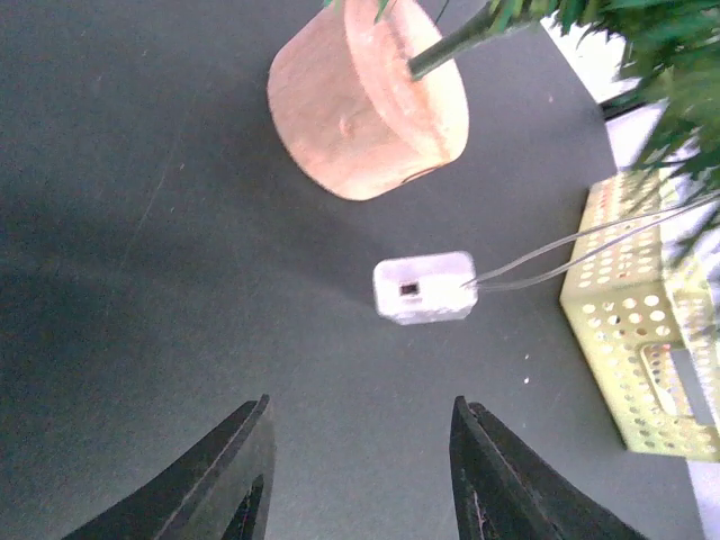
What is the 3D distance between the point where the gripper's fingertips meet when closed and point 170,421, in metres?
0.07

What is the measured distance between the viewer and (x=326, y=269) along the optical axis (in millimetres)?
190

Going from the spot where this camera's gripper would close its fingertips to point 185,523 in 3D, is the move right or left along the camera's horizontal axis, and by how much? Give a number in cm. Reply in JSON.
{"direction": "left", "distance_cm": 2.2}

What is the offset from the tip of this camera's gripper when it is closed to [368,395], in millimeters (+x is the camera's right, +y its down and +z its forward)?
(2, 20, 95)

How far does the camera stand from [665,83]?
0.10m

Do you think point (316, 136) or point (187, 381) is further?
point (316, 136)

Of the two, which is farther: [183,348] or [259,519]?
[183,348]

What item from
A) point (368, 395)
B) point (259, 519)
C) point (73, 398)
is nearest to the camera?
point (259, 519)

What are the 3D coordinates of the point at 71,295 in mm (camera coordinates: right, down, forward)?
(-78, 6, 118)

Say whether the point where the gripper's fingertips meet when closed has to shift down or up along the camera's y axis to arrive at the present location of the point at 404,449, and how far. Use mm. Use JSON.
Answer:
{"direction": "down", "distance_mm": 47}

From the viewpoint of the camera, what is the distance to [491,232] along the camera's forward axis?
1.048ft

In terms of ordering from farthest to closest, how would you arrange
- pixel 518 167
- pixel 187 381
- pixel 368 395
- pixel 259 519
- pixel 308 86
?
pixel 518 167, pixel 368 395, pixel 308 86, pixel 187 381, pixel 259 519

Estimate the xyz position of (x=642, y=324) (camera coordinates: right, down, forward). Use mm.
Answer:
(226, 41, 351)

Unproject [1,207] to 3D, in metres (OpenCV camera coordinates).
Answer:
(-0.092, -0.017, 0.112)

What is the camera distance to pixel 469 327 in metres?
0.27

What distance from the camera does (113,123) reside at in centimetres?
13.8

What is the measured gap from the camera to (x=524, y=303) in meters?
0.33

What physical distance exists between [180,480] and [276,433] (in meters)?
0.10

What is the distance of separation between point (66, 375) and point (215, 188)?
0.253 ft

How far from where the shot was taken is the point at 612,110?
0.83 m

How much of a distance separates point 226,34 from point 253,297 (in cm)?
11.1

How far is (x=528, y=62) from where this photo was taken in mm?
509

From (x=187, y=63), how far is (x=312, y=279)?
9.5 centimetres

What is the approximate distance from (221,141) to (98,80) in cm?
4.3

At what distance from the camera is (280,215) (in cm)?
17.9

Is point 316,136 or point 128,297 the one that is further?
point 316,136

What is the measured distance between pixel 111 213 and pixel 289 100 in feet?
0.27
